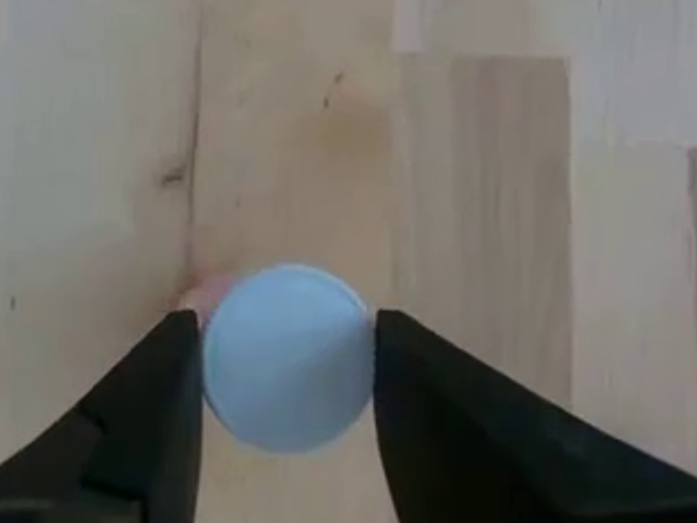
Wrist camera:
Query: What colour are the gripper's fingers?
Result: Black
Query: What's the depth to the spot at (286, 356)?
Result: Approximately 9.8cm.
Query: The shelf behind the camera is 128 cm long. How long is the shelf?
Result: The shelf is 128 cm long.
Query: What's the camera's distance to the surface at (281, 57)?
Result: Approximately 16.6cm.
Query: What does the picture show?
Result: A gripper's two dark fingers are on either side of a round, pale blue-white object above a light wooden surface.
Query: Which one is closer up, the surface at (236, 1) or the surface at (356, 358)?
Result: The surface at (356, 358).
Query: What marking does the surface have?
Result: Wood grain with dark knots
